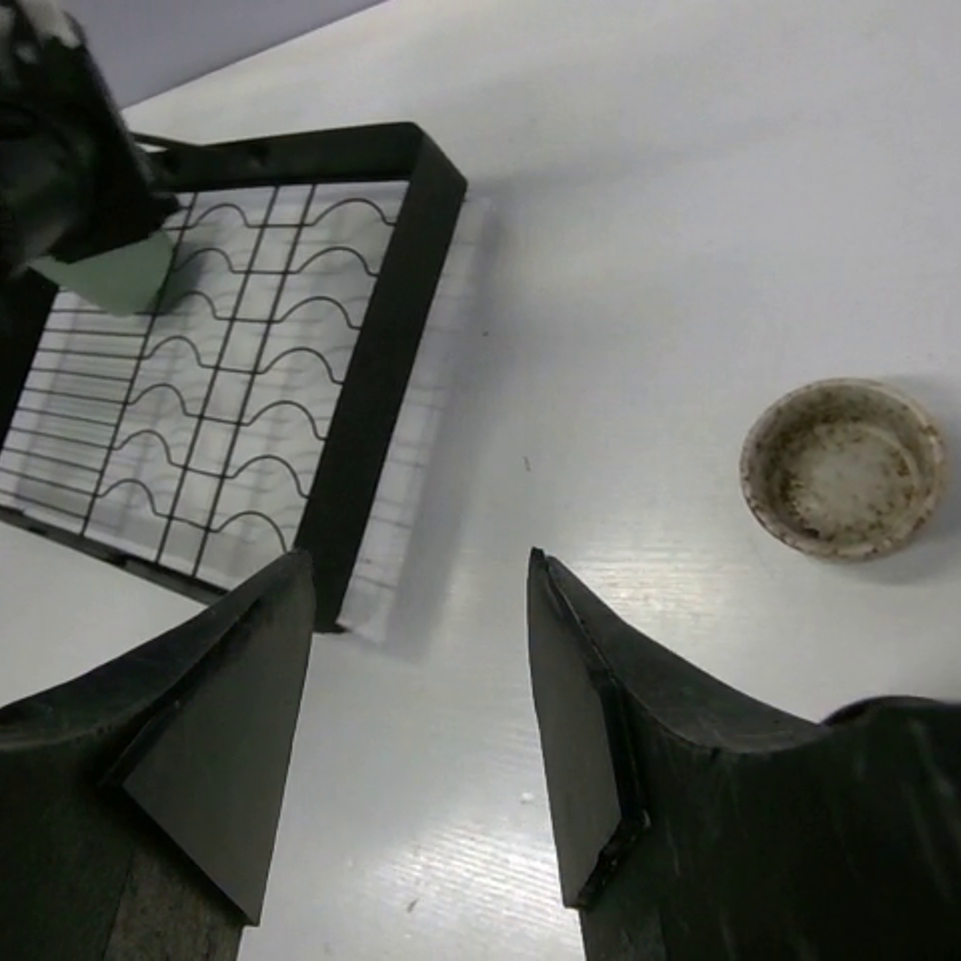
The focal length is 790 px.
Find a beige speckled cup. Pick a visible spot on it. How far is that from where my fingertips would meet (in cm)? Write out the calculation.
Where the fingertips would meet: at (416, 573), depth ≈ 14.9 cm
Beige speckled cup: at (843, 459), depth ≈ 33.2 cm
Ahead = object depth - fingertip depth = 33.2 - 14.9 = 18.3 cm
Right of the fingertips ≈ 17.5 cm
Down from the fingertips ≈ -2.5 cm
Total distance = √(ahead² + right² + down²) = √(18.3² + 17.5² + (-2.5)²) = 25.4 cm
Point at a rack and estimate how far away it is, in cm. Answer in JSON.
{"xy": [203, 435], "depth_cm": 53.0}
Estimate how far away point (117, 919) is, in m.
0.070
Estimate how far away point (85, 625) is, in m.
0.575
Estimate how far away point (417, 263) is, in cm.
43.8
